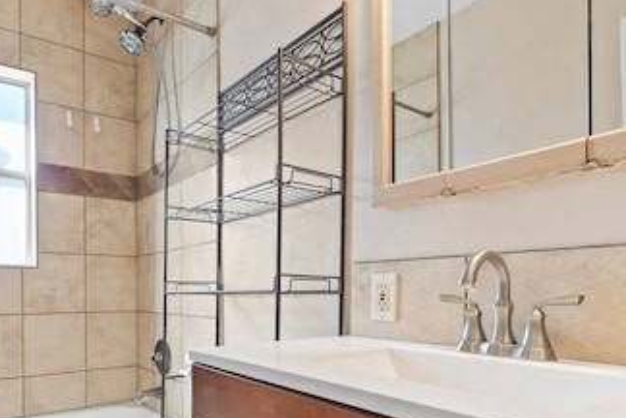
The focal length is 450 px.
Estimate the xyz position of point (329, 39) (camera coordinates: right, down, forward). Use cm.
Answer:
(2, -45, 137)

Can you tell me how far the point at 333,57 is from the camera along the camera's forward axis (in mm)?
1340

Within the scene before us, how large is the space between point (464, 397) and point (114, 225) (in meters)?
2.22

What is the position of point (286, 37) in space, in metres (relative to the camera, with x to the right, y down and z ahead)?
(-0.11, -0.51, 1.52)

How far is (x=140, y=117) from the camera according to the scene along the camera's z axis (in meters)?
2.47

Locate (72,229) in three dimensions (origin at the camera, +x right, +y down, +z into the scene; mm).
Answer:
(-1266, 107, 2163)

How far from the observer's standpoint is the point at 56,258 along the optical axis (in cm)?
208

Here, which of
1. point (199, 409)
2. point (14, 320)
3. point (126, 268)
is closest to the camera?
point (199, 409)

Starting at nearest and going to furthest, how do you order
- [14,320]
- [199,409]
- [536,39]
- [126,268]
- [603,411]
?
[603,411], [199,409], [536,39], [14,320], [126,268]

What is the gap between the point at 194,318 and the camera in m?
1.83

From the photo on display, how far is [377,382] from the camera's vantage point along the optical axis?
0.59 m

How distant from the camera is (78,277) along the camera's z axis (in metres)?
2.15

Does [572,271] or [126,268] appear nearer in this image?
[572,271]

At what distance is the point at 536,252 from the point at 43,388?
7.09 ft

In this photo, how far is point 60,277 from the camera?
2.08 m

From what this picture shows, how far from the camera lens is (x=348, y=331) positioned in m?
1.18

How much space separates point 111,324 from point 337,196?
1637 millimetres

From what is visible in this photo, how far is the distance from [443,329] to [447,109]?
0.46 meters

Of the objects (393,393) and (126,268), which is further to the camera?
(126,268)

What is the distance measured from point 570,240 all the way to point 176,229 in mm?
1581

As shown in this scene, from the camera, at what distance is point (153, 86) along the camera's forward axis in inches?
92.9

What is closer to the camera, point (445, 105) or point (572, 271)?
point (572, 271)

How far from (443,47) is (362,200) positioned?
0.36 meters
